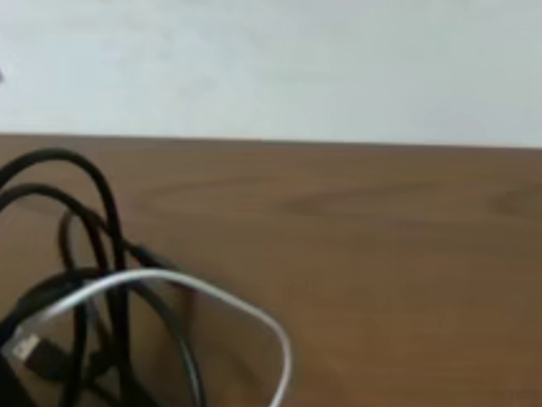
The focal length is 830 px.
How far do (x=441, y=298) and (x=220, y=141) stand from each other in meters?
0.277

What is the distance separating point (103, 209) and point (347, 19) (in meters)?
0.213

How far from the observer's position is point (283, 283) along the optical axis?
1.503 ft

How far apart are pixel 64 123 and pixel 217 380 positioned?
0.358 m

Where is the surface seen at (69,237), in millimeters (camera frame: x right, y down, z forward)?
(-119, 22, 530)

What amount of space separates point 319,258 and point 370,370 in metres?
0.109

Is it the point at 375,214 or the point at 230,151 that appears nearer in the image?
the point at 375,214

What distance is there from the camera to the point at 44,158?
62.4cm

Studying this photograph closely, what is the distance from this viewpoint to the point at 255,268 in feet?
1.569

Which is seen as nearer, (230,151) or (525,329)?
(525,329)

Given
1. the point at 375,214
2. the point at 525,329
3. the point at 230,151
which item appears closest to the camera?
the point at 525,329

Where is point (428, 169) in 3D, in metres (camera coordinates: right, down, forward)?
(0.112, -0.024, 0.574)

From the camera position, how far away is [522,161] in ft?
1.882

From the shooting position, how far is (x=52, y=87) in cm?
67.9

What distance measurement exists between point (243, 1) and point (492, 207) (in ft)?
0.769

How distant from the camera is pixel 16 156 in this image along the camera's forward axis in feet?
2.162

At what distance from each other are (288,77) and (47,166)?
185 millimetres

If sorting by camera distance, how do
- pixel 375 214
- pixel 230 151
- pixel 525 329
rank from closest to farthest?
pixel 525 329
pixel 375 214
pixel 230 151

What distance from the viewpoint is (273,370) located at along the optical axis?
391 millimetres

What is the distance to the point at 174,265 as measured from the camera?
484 millimetres

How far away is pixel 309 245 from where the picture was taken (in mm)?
493

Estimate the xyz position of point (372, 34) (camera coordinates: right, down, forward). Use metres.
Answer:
(0.074, -0.120, 0.594)
